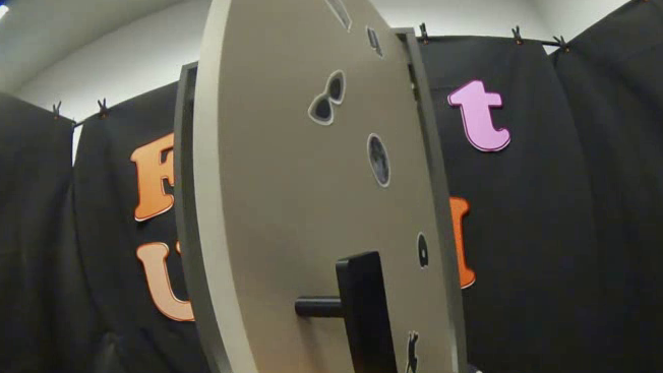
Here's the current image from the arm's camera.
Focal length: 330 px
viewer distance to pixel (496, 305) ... 76.1 cm
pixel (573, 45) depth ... 82.2 cm
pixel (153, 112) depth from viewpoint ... 95.8 cm
